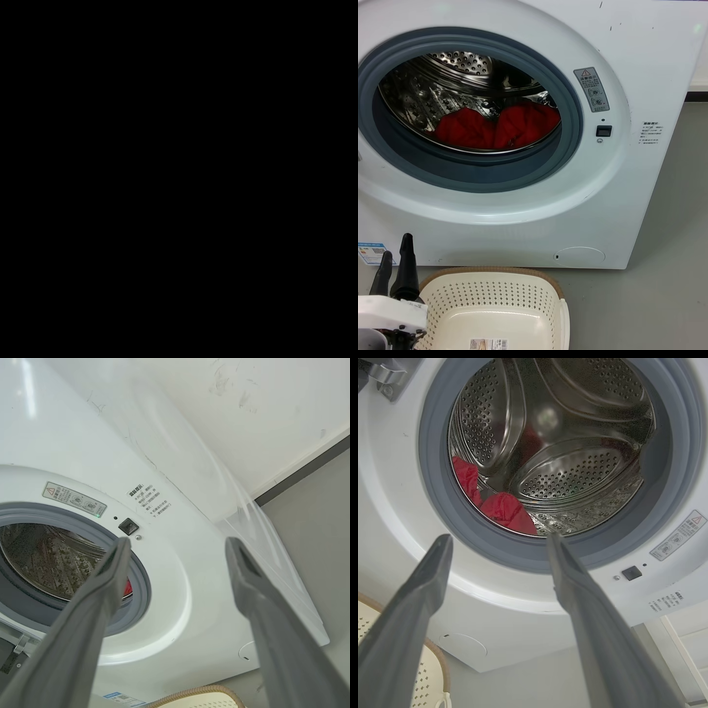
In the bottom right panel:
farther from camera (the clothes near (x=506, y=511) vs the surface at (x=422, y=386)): the clothes near (x=506, y=511)
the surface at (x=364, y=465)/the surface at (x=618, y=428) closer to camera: the surface at (x=364, y=465)
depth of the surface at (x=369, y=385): 25 cm
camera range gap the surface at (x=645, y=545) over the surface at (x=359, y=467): 7 cm
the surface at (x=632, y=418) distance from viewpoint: 61 cm
